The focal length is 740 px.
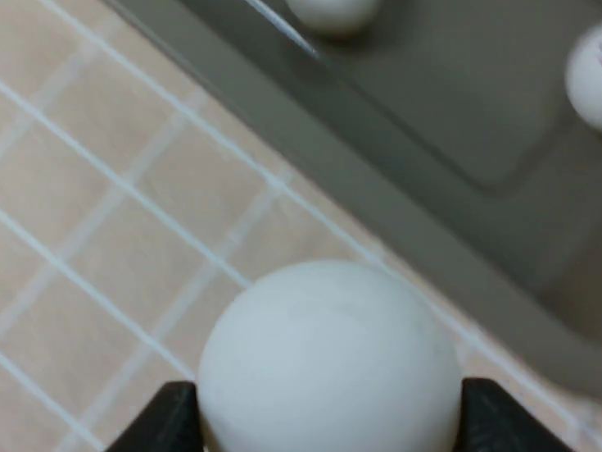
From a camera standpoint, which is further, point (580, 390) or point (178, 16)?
point (178, 16)

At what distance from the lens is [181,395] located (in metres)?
0.109

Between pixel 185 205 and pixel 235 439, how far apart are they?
203mm

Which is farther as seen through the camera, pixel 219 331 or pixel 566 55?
pixel 566 55

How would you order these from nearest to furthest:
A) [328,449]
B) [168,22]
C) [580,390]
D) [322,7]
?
[328,449]
[580,390]
[168,22]
[322,7]

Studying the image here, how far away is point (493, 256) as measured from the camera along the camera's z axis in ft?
0.956

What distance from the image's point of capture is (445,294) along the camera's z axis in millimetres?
198

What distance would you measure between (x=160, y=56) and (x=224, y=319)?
0.731ft

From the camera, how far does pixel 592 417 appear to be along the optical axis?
278 mm

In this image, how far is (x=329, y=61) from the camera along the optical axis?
310mm

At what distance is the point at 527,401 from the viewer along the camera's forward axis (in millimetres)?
280

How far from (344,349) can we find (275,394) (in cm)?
1.1

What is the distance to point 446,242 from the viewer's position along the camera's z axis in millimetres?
201

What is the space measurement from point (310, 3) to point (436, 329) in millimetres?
201

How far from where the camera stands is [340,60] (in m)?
0.311

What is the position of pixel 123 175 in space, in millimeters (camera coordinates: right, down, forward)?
(-71, -20, 298)

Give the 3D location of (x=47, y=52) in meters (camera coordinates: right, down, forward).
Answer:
(-0.105, -0.072, 0.311)

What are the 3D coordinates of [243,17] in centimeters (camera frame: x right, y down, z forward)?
(-2.4, -8.7, 31.5)

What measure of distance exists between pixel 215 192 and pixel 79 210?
5.3 centimetres

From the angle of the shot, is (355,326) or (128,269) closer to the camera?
(355,326)

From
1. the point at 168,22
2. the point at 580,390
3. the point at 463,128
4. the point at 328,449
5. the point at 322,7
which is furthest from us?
the point at 463,128

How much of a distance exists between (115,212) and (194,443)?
0.200 metres

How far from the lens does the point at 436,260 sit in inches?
7.87
